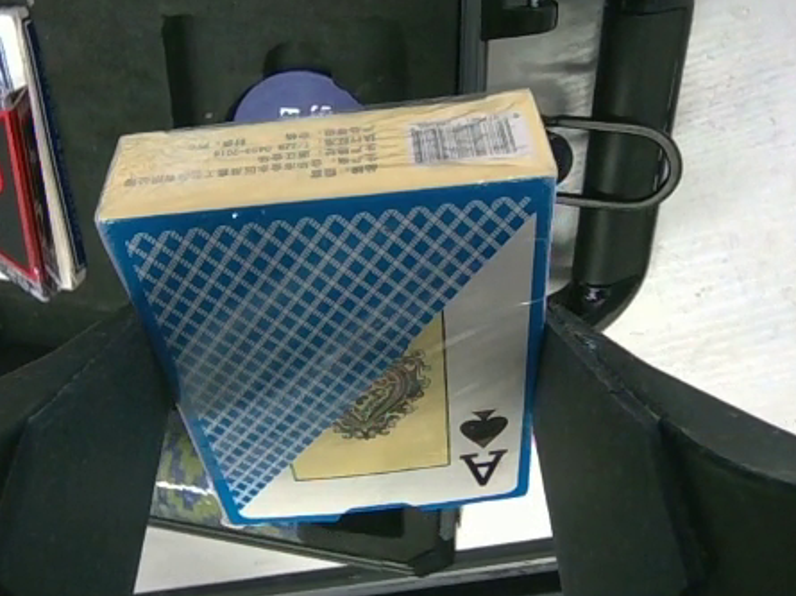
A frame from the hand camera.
To fit around the blue card deck at 337,308, the fingers should spread 6.3 cm.
The blue card deck at 337,308 is at a depth of 12.2 cm.
Measured in 3D, the distance from the case handle at 618,93 to the blue card deck at 337,308 is 13.6 cm.
